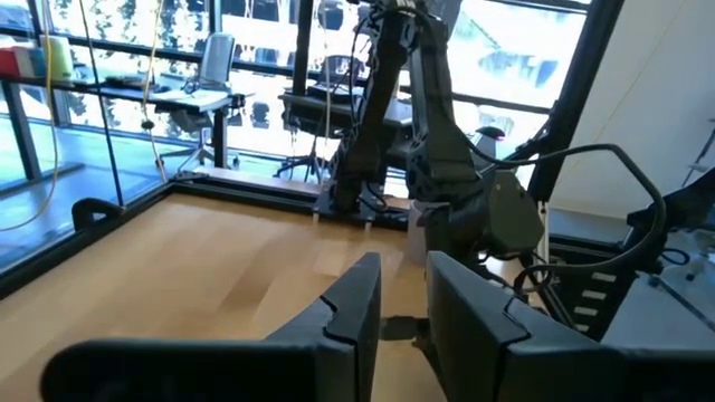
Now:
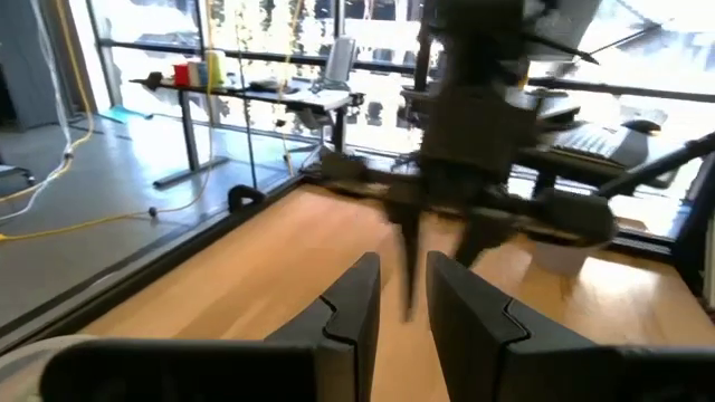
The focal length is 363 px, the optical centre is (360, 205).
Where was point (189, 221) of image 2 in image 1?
[28, 242]
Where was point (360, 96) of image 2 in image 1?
[240, 98]
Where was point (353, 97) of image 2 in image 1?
[233, 99]
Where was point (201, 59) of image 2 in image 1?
[36, 45]
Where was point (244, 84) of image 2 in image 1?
[97, 78]
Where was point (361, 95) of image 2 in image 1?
[242, 97]
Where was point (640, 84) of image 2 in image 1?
[492, 96]
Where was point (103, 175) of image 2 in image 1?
out of view
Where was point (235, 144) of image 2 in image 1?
[91, 148]
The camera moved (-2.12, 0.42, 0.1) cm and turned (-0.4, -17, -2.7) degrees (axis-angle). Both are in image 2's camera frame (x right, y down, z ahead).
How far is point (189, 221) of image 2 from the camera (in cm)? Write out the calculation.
In image 1: (28, 242)
Lens distortion: small
Corrected for the turn = (28, 242) rotated by (0.4, 17, 2.7) degrees = (186, 222)
Shift in x = 186 - 189 = -3 px, too small to triangulate
Estimated depth ≈ 240.6 cm
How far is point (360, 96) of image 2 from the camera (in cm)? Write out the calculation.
In image 1: (240, 98)
Lens distortion: small
Corrected for the turn = (240, 98) rotated by (0.4, 17, 2.7) degrees = (357, 98)
Shift in x = 357 - 360 = -3 px, too small to triangulate
Estimated depth ≈ 243.0 cm
